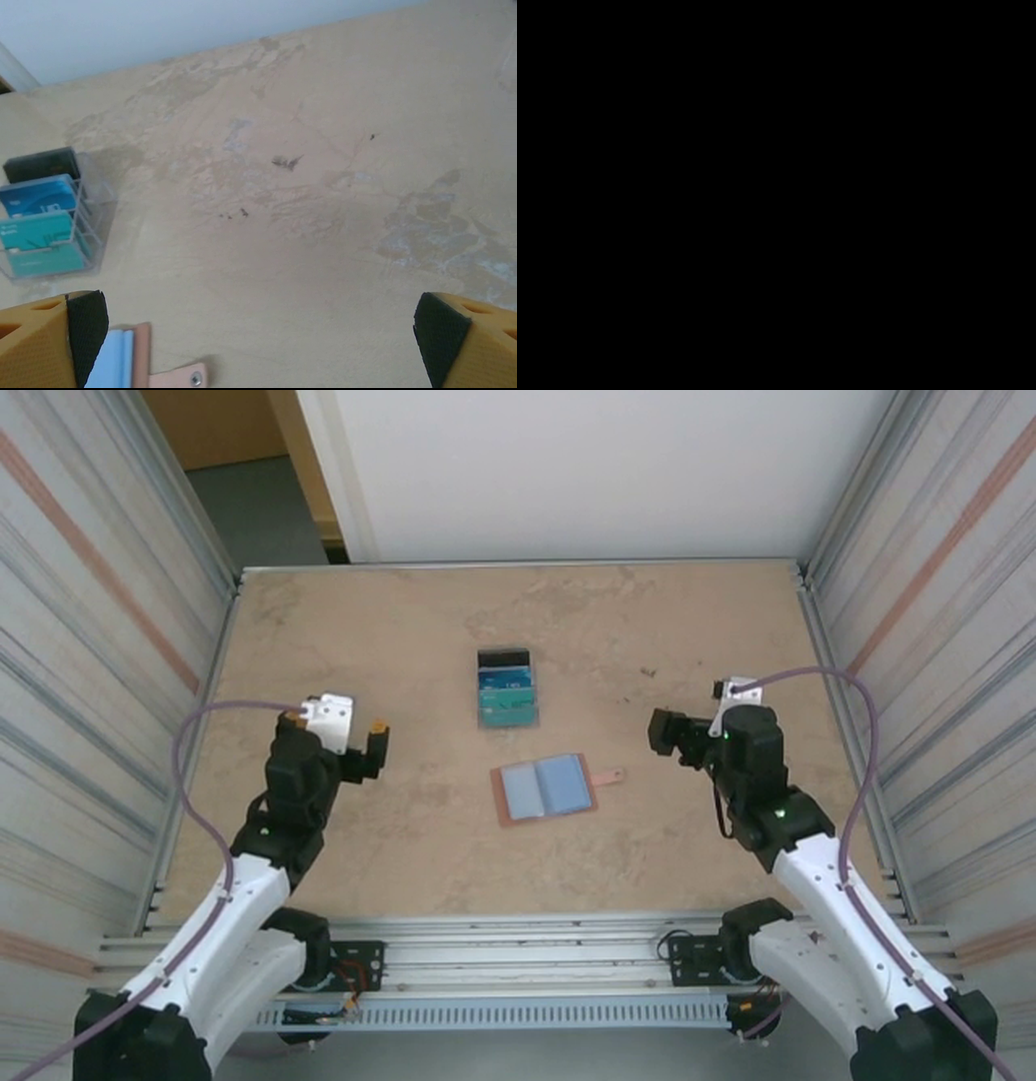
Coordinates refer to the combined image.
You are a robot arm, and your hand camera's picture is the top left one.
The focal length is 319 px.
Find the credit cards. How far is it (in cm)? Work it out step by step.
Position in the image: (39, 221)
Opposite edges: (35, 214), (40, 248)
Span in pixels = √((40 - 35)² + (248 - 214)²) = 34 px
Actual span ≈ 3.6 cm
Depth = focal length · actual span / span in pixels = 319 · 3.6 / 34 = 33.8 cm
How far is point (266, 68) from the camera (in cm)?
46.5
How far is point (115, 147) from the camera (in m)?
0.443
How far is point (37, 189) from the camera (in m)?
0.332
